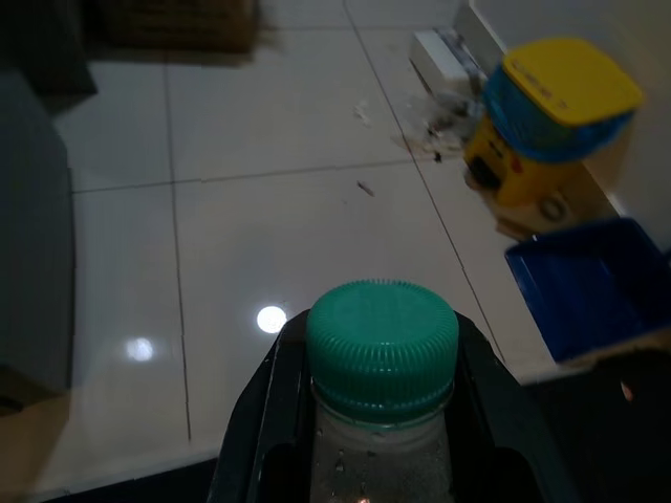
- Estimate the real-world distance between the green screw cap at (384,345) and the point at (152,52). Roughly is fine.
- 112 cm
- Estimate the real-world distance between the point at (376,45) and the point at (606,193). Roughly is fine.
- 67 cm
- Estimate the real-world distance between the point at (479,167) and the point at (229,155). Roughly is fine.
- 54 cm
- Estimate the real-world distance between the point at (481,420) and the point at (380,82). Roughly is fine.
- 107 cm
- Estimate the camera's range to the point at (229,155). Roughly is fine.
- 88 cm
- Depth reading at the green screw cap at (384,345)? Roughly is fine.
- 6 cm
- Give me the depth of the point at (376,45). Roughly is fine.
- 111 cm
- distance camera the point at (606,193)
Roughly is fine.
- 85 cm
